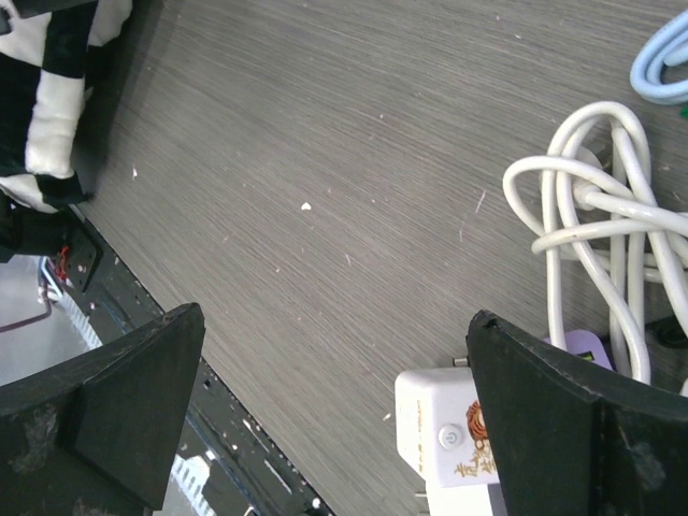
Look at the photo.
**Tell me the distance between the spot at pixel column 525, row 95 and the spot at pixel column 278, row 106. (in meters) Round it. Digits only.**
0.22

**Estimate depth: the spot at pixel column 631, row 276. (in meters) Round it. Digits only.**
0.24

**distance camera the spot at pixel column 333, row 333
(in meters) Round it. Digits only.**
0.38

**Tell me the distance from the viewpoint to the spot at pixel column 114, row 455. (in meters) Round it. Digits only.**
0.10

